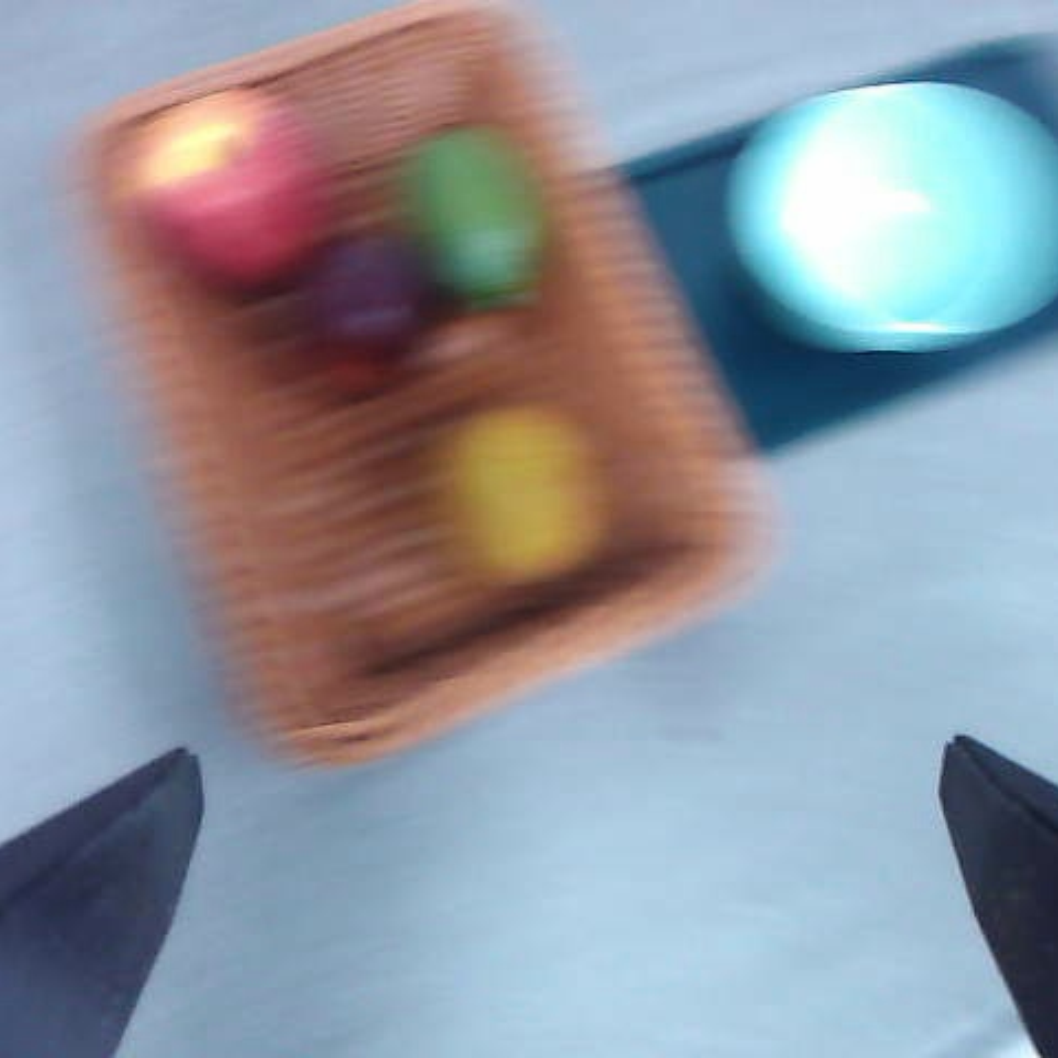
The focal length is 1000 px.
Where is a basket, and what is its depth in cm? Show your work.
Location: (366, 649)
Endpoints: (163, 455), (667, 287)
Apparent size = √((667 − 163)² + (455 − 287)²) = 531 px
Actual size ≈ 23.9 cm
Distance from the camera = focal length × actual size / apparent size = 1000 × 23.9 / 531 = 45.0 cm
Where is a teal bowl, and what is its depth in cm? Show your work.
Location: (909, 219)
Endpoints: (894, 83), (924, 348)
Apparent size = √((924 − 894)² + (348 − 83)²) = 267 px
Actual size ≈ 12.3 cm
Distance from the camera = focal length × actual size / apparent size = 1000 × 12.3 / 267 = 46.1 cm
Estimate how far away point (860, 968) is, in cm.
39.1
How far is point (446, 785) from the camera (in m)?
0.40
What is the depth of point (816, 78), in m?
0.52
